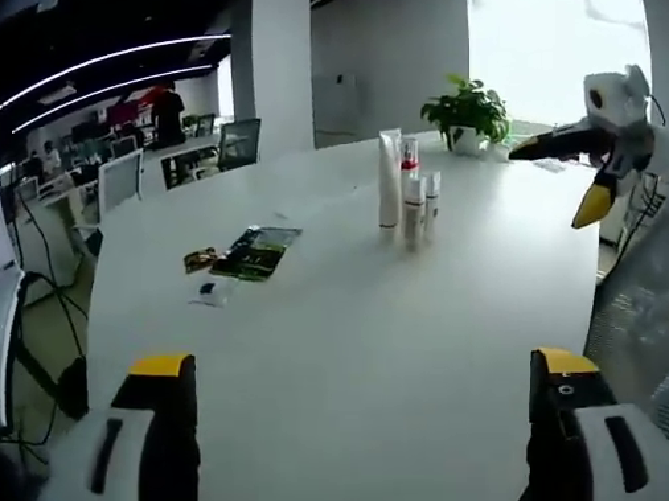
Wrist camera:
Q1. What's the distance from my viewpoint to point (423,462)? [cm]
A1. 16.8 centimetres from the camera.

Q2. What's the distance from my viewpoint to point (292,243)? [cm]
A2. 49.0 centimetres from the camera.

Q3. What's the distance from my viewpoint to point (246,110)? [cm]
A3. 267.6 centimetres from the camera.

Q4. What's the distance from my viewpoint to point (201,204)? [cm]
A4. 72.7 centimetres from the camera.

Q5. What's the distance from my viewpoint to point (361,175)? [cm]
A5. 83.3 centimetres from the camera.

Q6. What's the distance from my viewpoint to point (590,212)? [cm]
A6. 16.0 centimetres from the camera.

